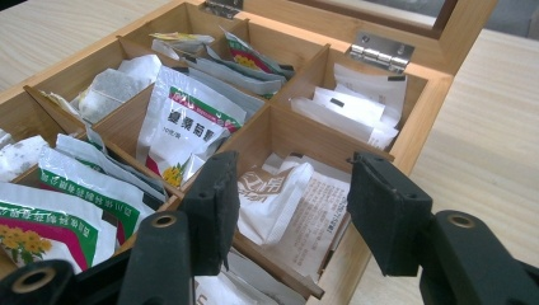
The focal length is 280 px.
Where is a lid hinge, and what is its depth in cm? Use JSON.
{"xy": [387, 54], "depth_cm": 17.9}
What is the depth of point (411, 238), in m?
0.070
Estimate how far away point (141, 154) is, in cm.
17.5
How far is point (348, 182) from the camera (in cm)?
15.3
